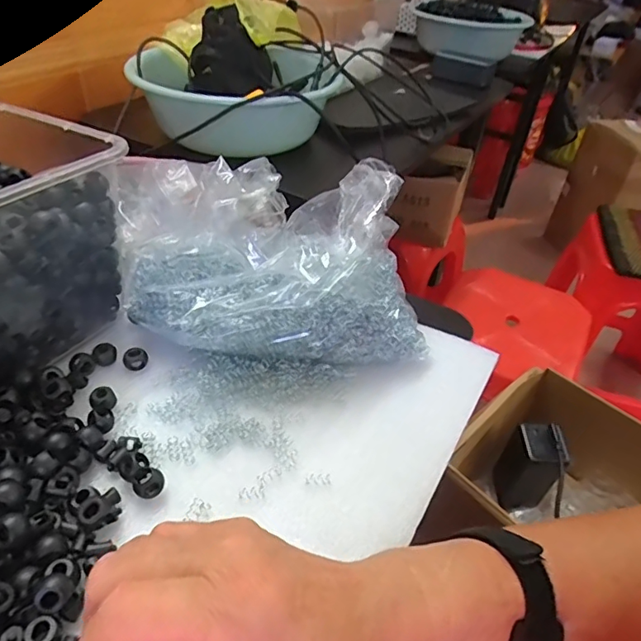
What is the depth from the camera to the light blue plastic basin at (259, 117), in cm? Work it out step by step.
Edges: (124, 74), (344, 77)
Physical size parallel to the image plane ≈ 32.5 cm
Apparent size = √((344 − 124)² + (77 − 74)²) = 220 px
Focal length ≈ 510 px
Distance = focal length × physical size ÷ apparent size = 510 × 32.5 ÷ 220 = 75.3 cm
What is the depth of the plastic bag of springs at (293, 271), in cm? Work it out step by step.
Edges: (121, 261), (396, 261)
Physical size parallel to the image plane ≈ 20.7 cm
Apparent size = 396 − 121 = 275 px
Distance = focal length × physical size ÷ apparent size = 510 × 20.7 ÷ 275 = 38.4 cm
